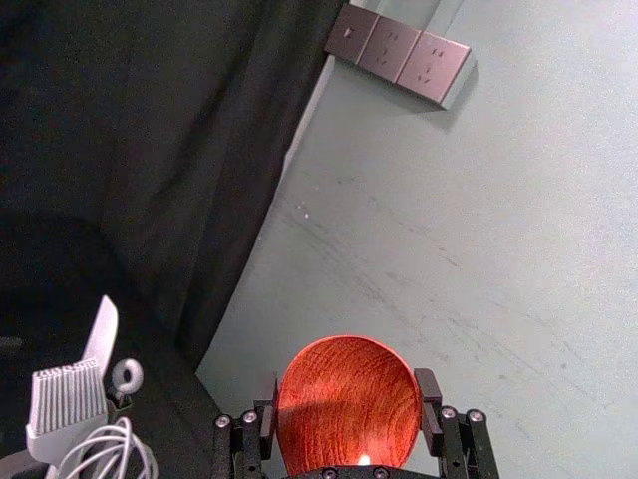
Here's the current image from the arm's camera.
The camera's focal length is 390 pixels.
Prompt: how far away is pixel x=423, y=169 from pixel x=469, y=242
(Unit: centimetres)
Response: I get 14.6 centimetres.

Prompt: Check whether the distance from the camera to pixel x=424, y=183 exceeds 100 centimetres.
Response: no

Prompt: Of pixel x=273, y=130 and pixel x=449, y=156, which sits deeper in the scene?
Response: Pixel x=273, y=130.

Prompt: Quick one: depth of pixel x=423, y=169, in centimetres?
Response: It's roughly 66.6 centimetres from the lens.

